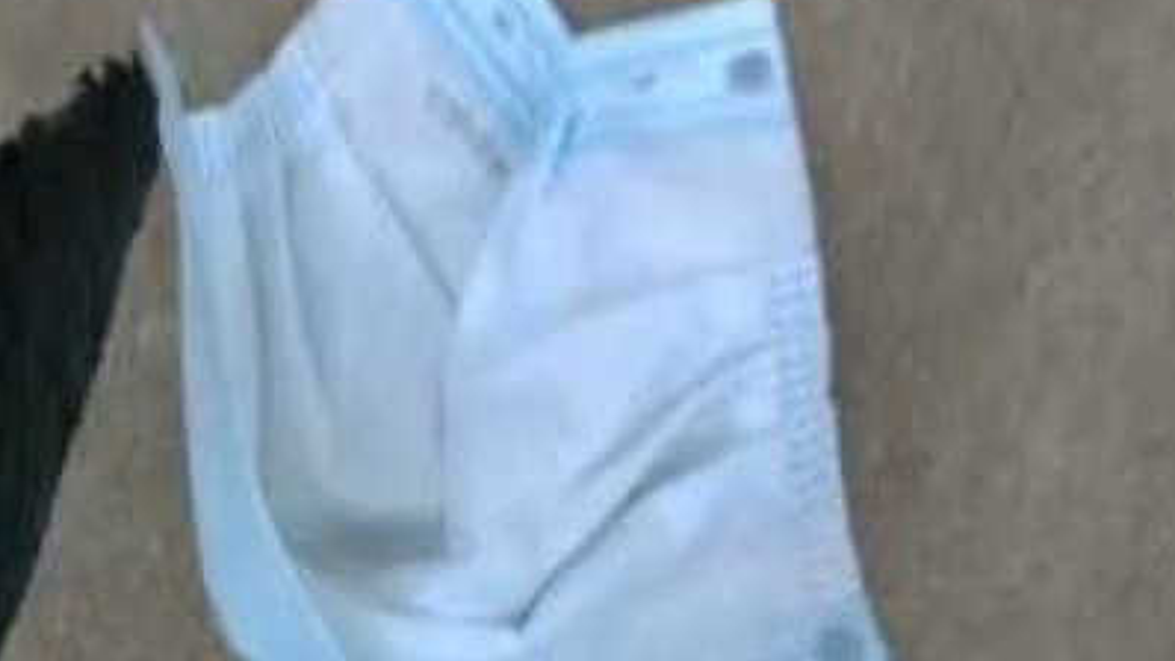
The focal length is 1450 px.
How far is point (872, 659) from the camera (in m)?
0.217
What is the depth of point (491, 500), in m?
0.219
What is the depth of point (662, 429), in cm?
22.1
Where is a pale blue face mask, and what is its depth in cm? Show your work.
Position in the image: (526, 538)
Opposite edges: (183, 370), (817, 260)
Size in the image = √((817 - 183)² + (370 - 260)²) = 643 px
Actual size ≈ 9.9 cm
Depth = focal length · actual size / size in the image = 1450 · 9.9 / 643 = 22.3 cm
